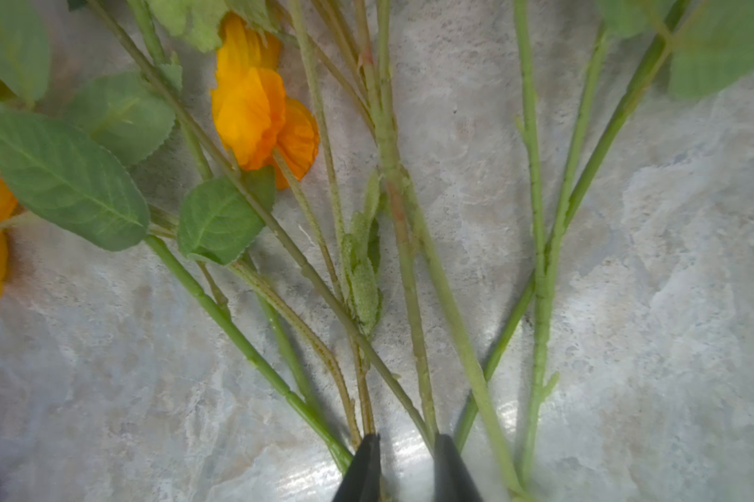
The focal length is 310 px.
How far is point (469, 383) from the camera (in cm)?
14.5
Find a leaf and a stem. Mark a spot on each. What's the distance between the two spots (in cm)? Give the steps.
Leaf: at (67, 178), depth: about 11.9 cm
Stem: at (146, 67), depth: about 12.8 cm
Gap across the image: about 5.1 cm
Depth gap = 12.8 - 11.9 = 0.9 cm
Total distance = sqrt(gap across the image^2 + depth gap^2) = sqrt(5.1^2 + 0.9^2) = 5.2 cm
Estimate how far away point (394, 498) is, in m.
0.153
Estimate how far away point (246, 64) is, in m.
0.122
